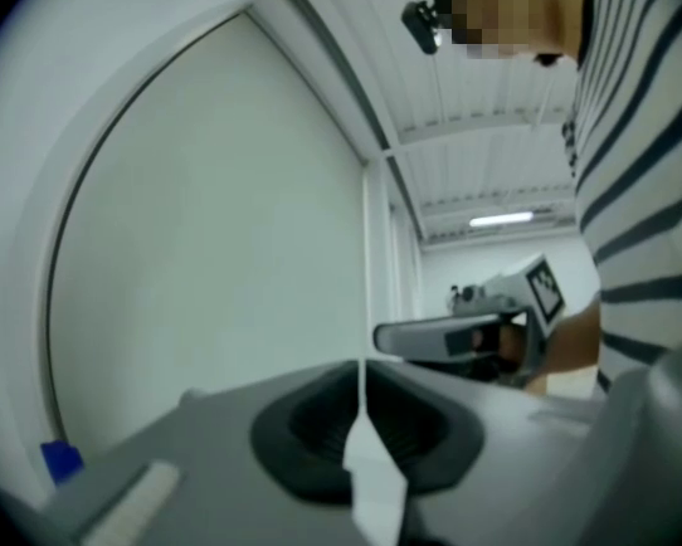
Is the camera closer to the spot at (506, 145) than to the spot at (454, 196)? Yes or no?
yes
Depth reading at the spot at (340, 206)? Round it.
4 ft, roughly.
How far is the spot at (384, 96) to the spot at (454, 196)? Round it.
That's roughly 7 ft.
Estimate the camera's range to the spot at (305, 298). Round it.
The depth is 3 ft.
